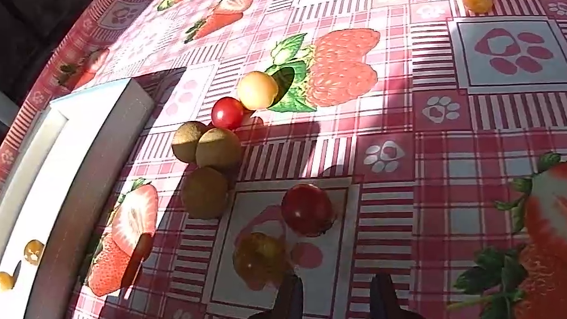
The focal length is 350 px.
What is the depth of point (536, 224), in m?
0.128
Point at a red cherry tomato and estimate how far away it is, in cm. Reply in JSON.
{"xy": [307, 208], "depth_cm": 14.7}
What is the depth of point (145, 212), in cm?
20.5
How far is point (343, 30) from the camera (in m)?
0.226
